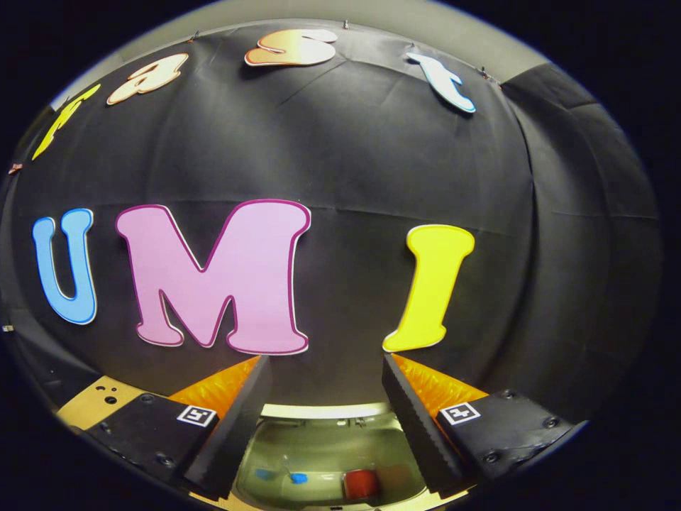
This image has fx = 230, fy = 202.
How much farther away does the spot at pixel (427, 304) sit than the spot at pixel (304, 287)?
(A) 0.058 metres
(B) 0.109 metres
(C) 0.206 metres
A
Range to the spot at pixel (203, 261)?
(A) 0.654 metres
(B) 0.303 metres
B
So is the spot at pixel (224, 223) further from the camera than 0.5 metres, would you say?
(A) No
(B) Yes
A
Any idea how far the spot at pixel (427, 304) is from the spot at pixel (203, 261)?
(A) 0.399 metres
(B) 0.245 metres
A
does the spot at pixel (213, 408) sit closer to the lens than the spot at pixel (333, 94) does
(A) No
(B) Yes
B
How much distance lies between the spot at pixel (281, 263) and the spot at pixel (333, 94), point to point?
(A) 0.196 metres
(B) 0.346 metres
B
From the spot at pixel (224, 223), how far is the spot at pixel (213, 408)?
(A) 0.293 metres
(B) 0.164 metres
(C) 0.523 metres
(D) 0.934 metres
A
